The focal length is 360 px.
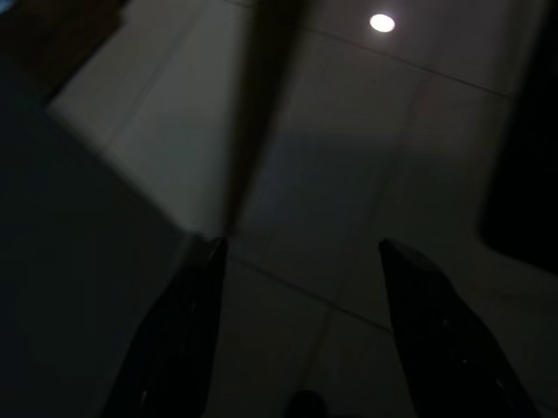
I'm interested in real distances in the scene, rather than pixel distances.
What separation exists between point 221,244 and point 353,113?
77.3cm

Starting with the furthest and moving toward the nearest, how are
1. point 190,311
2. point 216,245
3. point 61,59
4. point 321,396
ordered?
point 61,59, point 321,396, point 216,245, point 190,311

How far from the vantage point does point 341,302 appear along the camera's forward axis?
0.69m

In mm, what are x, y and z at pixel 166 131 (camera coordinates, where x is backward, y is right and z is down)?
(-825, -268, -178)

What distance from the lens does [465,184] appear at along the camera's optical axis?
0.80 metres

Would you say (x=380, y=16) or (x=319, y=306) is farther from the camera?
(x=380, y=16)

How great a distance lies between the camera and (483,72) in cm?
84.1

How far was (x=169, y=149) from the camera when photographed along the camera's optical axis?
0.81 metres

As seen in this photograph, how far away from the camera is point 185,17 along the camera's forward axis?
90.2cm

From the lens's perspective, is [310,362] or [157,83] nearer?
[310,362]

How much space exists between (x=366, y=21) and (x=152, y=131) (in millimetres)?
590

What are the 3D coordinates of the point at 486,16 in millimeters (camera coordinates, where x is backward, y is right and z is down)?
(-873, 502, -470)

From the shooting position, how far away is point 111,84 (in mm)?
863

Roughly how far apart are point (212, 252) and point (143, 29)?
0.98 m

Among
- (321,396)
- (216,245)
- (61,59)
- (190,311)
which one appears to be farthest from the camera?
(61,59)

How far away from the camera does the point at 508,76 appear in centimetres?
83.7

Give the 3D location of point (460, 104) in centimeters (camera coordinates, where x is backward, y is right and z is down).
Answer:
(-82.7, 41.4, -24.2)

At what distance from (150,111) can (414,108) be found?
619 mm

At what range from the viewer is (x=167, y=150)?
2.671 feet

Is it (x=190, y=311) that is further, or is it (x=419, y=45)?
(x=419, y=45)

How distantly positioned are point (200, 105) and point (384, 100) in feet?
1.42

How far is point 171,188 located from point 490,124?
0.74 metres

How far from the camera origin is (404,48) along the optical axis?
2.829ft
